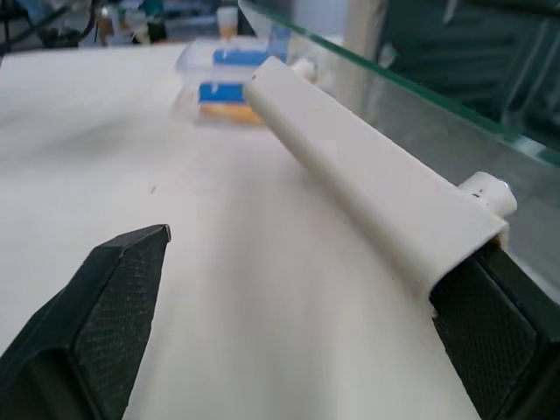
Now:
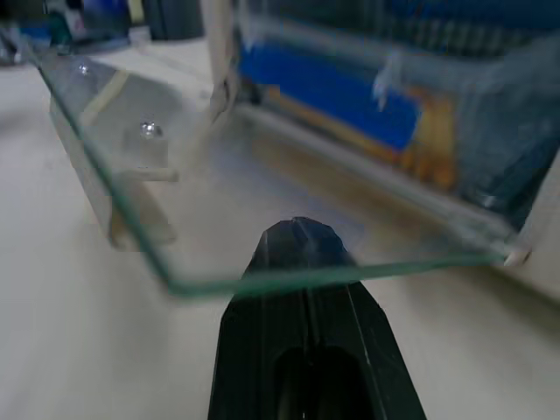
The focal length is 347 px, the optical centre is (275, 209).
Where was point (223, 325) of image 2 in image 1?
on the gripper
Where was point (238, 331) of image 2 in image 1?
on the gripper
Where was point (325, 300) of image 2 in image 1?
on the gripper
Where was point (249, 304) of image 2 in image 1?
on the gripper
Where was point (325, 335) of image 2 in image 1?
on the gripper
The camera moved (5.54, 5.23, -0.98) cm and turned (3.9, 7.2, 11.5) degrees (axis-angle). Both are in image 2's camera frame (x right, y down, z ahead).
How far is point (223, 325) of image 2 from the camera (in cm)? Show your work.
Match in image 1: it moves with the camera, so can't triangulate
Depth: about 6.0 cm
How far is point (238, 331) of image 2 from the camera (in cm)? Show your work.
Match in image 1: it moves with the camera, so can't triangulate
Depth: about 5.9 cm
